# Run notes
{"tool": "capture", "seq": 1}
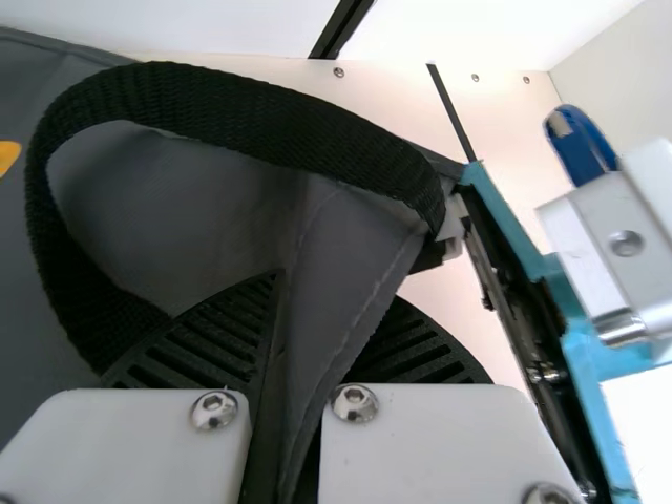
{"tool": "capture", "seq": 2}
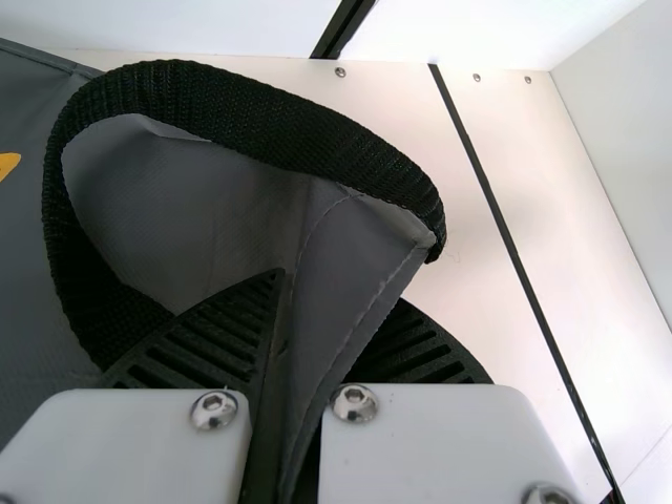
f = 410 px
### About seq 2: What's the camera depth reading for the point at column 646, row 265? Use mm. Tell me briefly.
It's 674 mm away.

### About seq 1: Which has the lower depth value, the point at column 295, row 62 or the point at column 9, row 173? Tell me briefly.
It looks like the point at column 9, row 173 is nearer.

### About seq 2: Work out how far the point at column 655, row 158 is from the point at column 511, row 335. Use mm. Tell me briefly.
Approximately 402 mm.

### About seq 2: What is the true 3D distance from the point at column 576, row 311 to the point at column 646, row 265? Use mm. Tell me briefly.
Looks like 220 mm.

